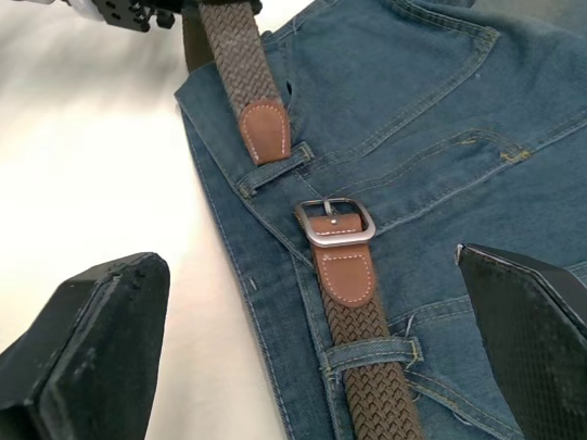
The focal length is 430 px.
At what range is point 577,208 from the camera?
0.871ft

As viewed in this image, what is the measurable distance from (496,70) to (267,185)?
200 millimetres

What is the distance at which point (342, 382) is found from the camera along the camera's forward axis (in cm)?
19.8

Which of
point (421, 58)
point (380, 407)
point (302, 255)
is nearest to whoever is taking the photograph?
point (380, 407)

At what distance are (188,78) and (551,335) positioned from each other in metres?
0.308

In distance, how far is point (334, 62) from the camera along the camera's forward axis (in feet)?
1.173

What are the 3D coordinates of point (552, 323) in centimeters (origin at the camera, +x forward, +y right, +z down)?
(6.6, 4.1, 1.6)

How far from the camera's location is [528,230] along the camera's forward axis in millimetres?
258

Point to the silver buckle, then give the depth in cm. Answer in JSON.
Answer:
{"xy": [333, 221], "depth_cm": 23.8}

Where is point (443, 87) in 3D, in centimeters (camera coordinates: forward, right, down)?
(32.6, 11.4, -10.1)

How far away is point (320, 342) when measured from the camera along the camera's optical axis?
211mm

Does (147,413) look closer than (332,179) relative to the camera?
Yes

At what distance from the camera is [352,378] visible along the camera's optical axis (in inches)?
7.63

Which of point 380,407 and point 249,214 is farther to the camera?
point 249,214

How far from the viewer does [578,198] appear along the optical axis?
269 mm

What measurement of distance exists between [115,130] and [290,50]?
156mm

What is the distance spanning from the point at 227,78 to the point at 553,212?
0.222 m

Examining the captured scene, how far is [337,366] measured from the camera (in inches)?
7.85
